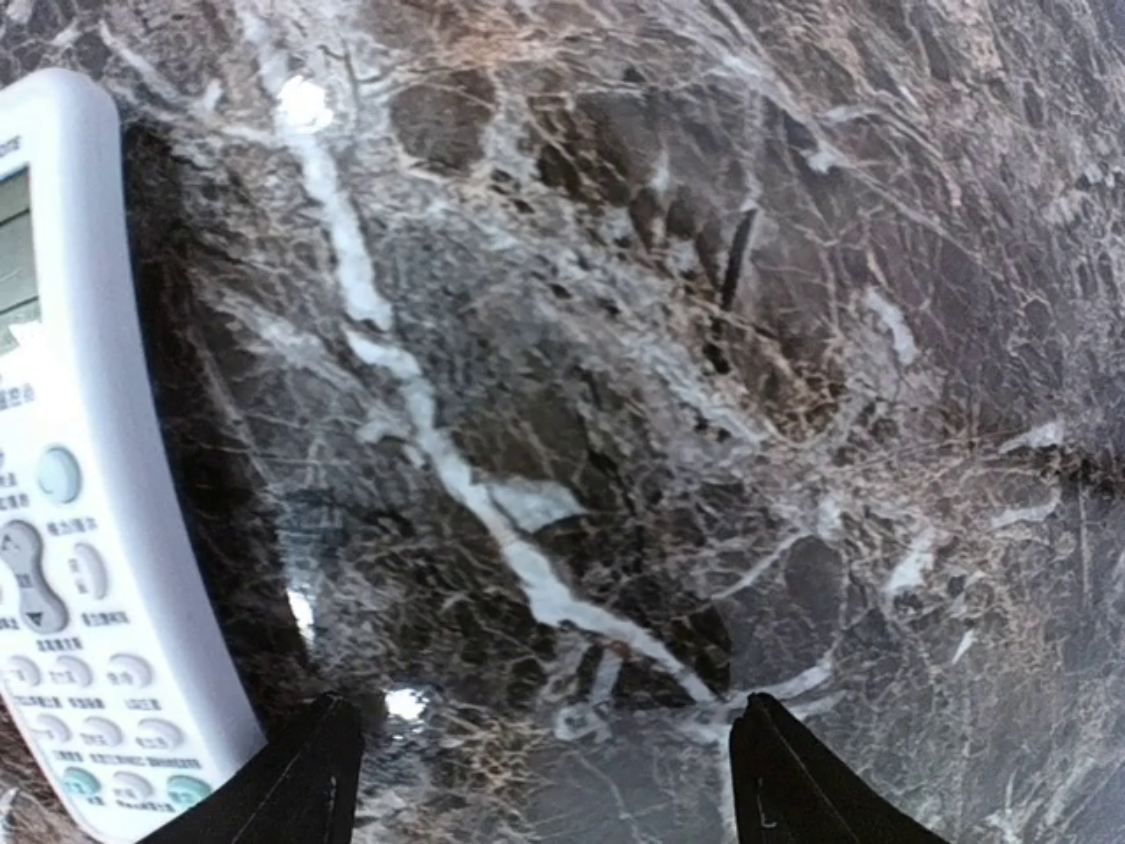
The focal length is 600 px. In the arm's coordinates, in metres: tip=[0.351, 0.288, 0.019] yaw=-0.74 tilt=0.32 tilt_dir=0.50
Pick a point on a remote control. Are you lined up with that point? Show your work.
Remote control: pixel (127, 702)
Where the gripper would land: (545, 714)
Gap right in the image: about -0.065 m
Gap up in the image: about 0.014 m
Image right, in the arm's axes = (cos(yaw), sin(yaw)) = (cos(-0.74), sin(-0.74)) = (0.738, -0.674)
Image up, in the arm's axes = (-sin(yaw), cos(yaw)) = (0.674, 0.738)
Move = gap right * image right + gap up * image up = -0.065 * (0.738, -0.674) + 0.014 * (0.674, 0.738) = (-0.039, 0.054) m
New position = tip + move = (0.351, 0.288) + (-0.039, 0.054) = (0.312, 0.342) m
Distance to move = sqrt((-0.039)^2 + 0.054^2) = 0.067 m
Lined up (within 0.02 m)? 0.067 >= 0.02, so no
